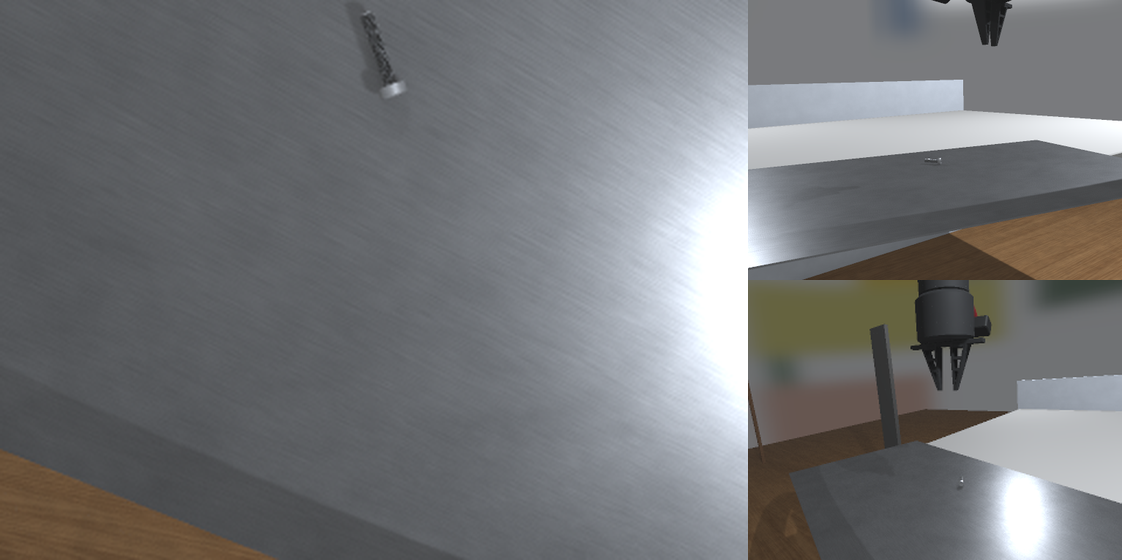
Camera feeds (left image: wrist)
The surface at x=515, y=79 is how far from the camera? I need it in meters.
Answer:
I'd estimate 0.266 meters.
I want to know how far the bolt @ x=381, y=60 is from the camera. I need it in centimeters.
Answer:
About 26.5 centimeters from the camera.
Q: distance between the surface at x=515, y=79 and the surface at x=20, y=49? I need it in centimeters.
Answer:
20.1 centimeters
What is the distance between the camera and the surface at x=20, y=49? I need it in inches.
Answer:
Looks like 11.7 inches.
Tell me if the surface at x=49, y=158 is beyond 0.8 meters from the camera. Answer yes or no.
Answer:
No
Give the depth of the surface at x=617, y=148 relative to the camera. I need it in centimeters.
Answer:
That's 26.7 centimeters.
